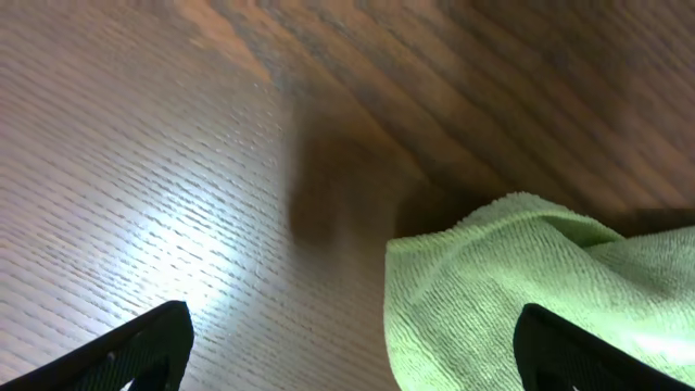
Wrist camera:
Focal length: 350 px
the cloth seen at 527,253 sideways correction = 0.071m to the right
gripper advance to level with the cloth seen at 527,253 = 0.044m
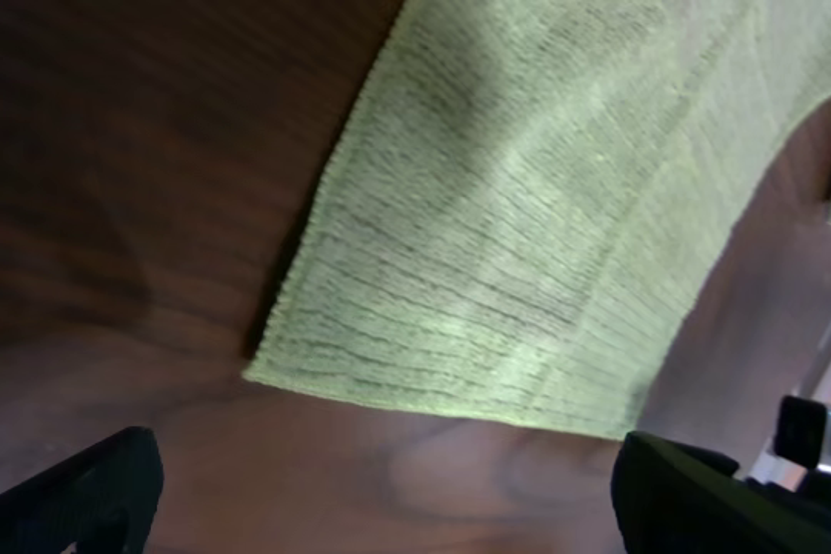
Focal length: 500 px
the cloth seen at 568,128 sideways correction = 0.069m to the right
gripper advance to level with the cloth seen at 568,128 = 0.118m
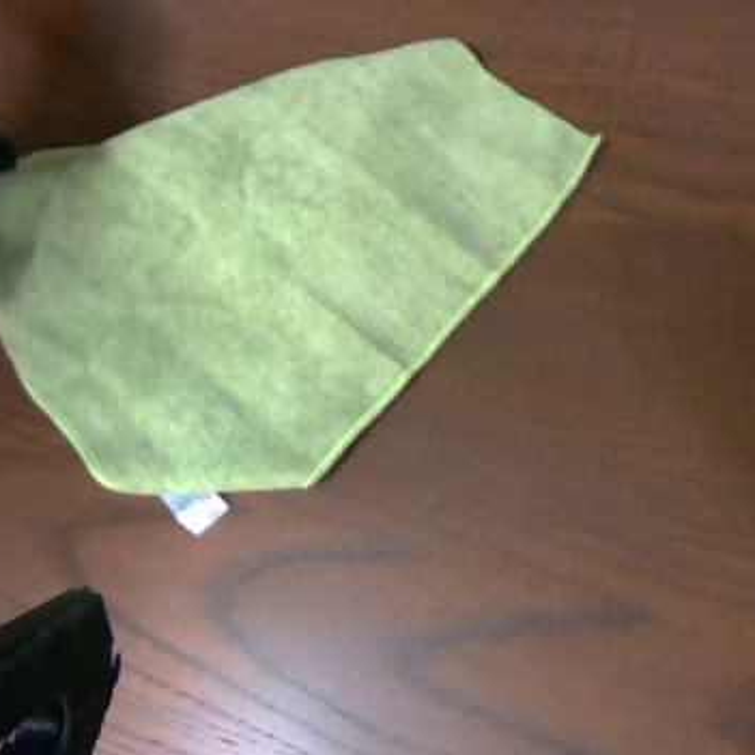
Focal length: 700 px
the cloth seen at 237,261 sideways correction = 0.111m to the left
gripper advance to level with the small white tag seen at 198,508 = 0.219m
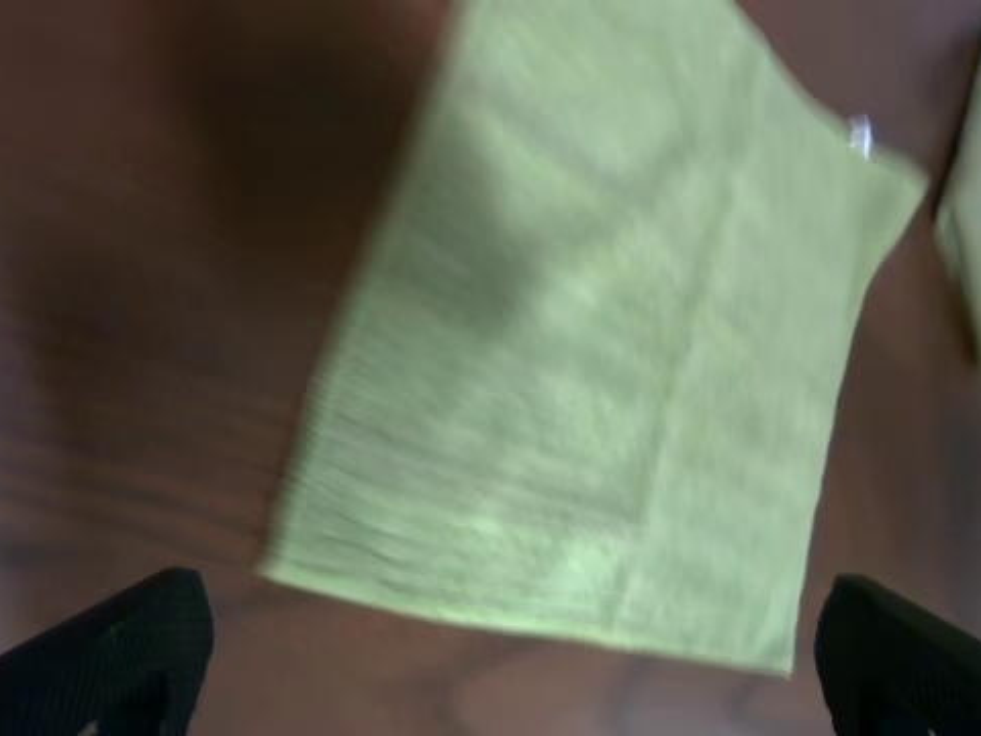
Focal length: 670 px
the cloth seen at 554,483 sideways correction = 0.019m to the right
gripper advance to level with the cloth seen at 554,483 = 0.144m
